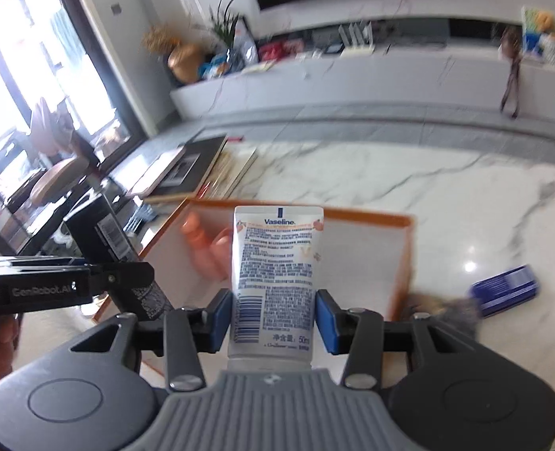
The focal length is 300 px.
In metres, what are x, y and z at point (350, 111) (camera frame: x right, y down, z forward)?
(0.418, -0.650, 1.584)

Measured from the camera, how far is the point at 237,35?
1828 mm

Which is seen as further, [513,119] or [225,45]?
[225,45]

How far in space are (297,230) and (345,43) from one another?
6.016 ft

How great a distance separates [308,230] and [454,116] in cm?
155.0

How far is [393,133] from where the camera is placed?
130.7 cm

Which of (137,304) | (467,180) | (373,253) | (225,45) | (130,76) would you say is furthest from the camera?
(130,76)

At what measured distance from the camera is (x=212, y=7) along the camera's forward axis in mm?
1735

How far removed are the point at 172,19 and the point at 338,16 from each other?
1420 millimetres

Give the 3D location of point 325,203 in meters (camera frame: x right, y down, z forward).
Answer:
(0.078, -0.035, 0.478)

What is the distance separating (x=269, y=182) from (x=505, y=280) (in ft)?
1.44

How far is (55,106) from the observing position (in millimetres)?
1297

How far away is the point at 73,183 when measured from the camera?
145.3 cm

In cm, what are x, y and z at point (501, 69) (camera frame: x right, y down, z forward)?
(113.6, -79.0, 102.5)

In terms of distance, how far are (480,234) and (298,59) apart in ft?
5.54

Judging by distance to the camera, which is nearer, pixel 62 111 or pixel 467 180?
pixel 467 180

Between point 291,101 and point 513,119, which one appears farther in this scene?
point 291,101

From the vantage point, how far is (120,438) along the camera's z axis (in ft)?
0.12

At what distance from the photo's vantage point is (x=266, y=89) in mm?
1871

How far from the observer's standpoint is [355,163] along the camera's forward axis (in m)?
0.53

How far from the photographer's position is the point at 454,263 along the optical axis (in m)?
0.32

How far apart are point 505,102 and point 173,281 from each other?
170.5 centimetres

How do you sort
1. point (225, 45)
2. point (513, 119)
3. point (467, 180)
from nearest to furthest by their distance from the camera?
point (467, 180)
point (513, 119)
point (225, 45)
